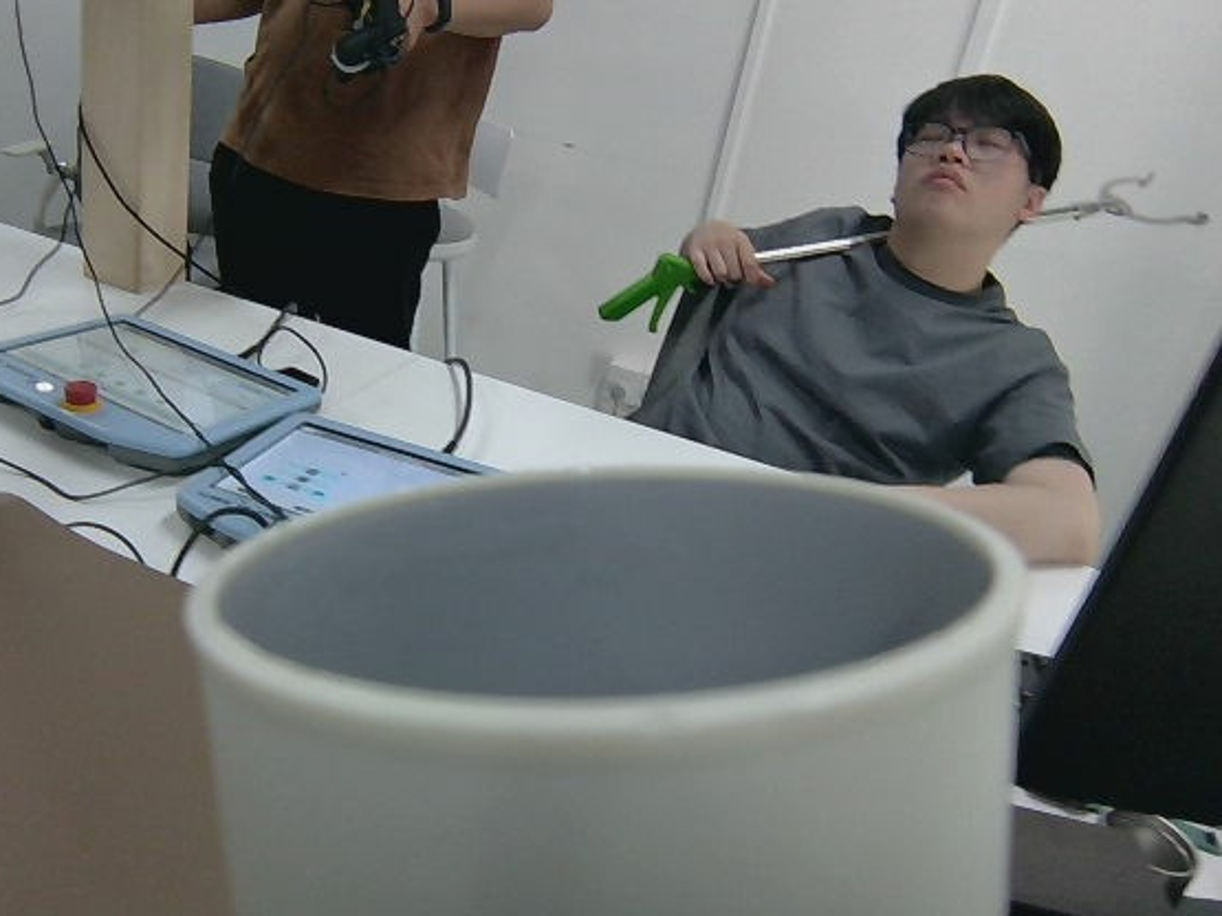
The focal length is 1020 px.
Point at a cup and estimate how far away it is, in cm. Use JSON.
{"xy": [608, 716], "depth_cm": 7.9}
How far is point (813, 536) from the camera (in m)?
0.136
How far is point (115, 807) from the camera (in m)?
0.447
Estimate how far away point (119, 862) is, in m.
0.421
